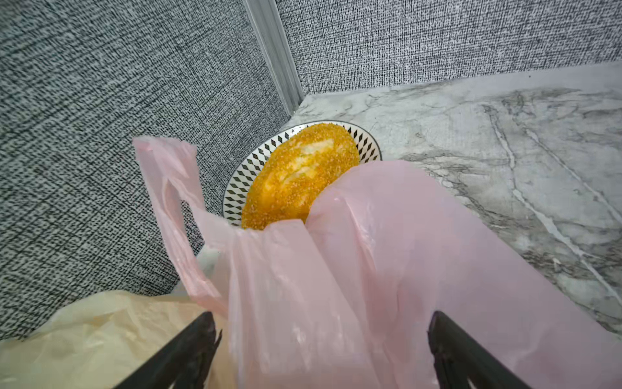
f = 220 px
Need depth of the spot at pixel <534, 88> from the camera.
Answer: Looking through the camera, the spot at pixel <534, 88> is about 11.7in away.
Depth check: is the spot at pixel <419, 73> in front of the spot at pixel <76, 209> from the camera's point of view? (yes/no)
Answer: no
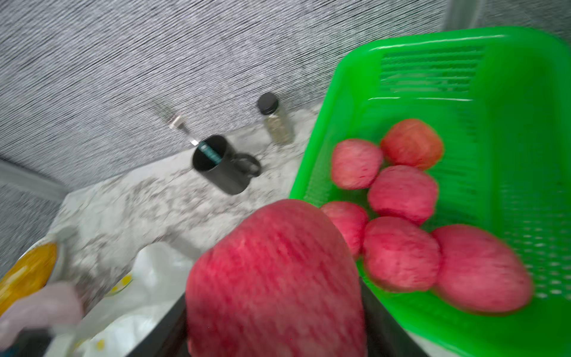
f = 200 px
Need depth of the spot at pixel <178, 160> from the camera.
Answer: Looking through the camera, the spot at pixel <178, 160> is about 22.4in away.
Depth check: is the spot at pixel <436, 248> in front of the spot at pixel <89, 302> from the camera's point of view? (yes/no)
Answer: yes
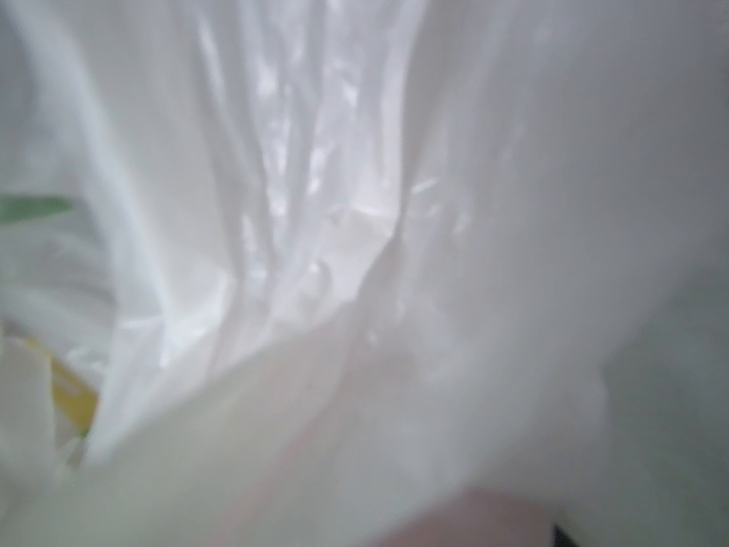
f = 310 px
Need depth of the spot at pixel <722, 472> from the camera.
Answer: Looking through the camera, the spot at pixel <722, 472> is about 5.7in away.
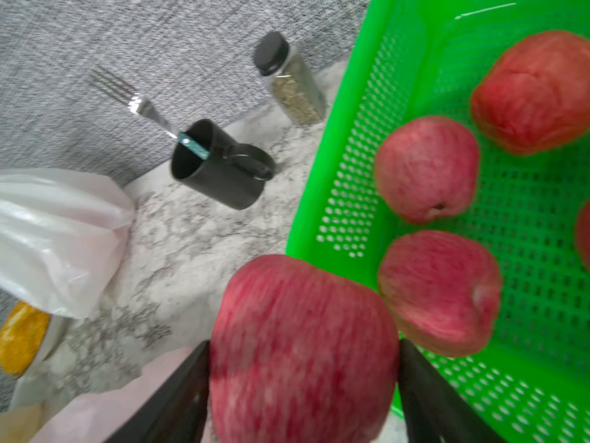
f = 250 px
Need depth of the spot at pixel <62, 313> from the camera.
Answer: Looking through the camera, the spot at pixel <62, 313> is about 17.5in away.
